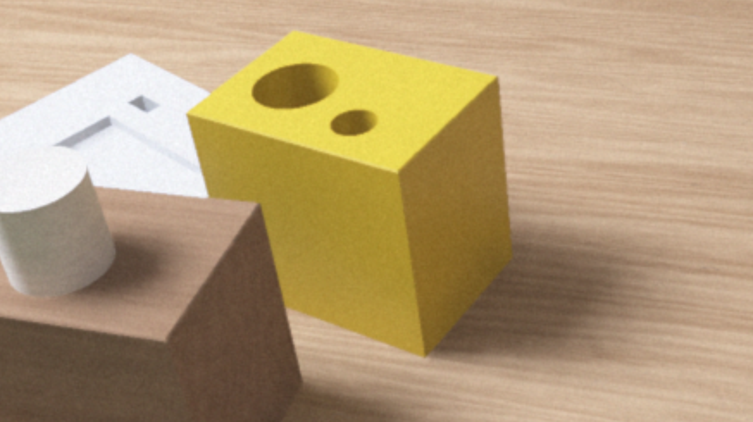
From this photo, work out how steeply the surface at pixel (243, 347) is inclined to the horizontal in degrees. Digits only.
90
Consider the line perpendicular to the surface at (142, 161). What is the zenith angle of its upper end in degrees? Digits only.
0
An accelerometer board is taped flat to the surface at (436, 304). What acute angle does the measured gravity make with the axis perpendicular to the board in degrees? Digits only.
90
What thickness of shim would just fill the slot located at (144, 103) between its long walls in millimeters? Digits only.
7
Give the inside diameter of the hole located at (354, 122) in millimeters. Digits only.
14
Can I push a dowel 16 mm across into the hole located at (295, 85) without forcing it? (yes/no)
Yes.
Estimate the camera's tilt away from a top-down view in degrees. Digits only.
54
